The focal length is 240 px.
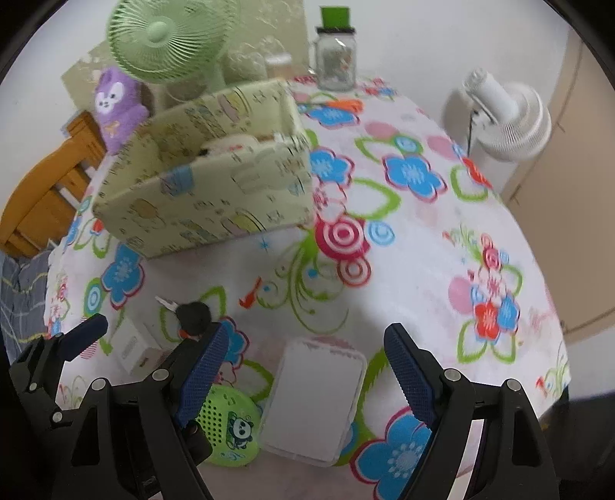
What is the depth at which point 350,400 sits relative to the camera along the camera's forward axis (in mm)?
132

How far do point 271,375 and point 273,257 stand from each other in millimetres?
105

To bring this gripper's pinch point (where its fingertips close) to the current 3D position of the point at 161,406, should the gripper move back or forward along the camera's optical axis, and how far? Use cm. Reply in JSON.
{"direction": "back", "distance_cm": 7.5}

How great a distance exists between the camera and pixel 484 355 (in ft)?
0.514

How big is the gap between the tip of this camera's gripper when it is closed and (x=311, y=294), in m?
0.071

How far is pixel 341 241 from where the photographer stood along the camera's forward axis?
0.720 ft

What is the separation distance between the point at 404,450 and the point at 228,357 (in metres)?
0.166

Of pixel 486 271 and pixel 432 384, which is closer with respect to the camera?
pixel 432 384

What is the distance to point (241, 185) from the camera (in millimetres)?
164

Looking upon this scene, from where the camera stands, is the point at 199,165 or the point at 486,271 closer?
the point at 199,165

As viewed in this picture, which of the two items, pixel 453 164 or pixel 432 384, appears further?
pixel 453 164

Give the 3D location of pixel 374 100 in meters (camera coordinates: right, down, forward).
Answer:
(0.127, -0.303, 0.351)

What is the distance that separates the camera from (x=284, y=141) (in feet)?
0.469

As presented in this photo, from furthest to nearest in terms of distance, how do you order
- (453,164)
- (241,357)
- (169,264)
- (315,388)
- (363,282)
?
(453,164) → (169,264) → (363,282) → (241,357) → (315,388)

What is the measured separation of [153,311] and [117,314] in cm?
6.2

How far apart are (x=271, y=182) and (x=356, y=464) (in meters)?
0.230

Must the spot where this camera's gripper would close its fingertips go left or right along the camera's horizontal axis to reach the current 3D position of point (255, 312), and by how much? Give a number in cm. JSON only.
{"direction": "left", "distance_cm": 4.4}

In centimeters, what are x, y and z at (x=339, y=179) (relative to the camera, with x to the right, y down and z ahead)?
(3.9, -9.5, 25.6)

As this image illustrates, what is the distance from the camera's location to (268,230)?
0.231 meters

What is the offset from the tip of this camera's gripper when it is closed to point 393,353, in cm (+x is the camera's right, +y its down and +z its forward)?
(4.1, 0.6, -2.8)

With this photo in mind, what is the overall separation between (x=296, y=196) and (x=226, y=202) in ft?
0.187

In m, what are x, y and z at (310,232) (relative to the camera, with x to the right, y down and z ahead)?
(0.005, -0.030, 0.227)

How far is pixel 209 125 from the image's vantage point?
241 millimetres

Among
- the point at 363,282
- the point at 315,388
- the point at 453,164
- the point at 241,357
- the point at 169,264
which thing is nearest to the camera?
the point at 315,388

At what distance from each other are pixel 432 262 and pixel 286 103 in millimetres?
202

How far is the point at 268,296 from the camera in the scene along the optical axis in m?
0.201

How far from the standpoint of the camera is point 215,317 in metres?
0.196
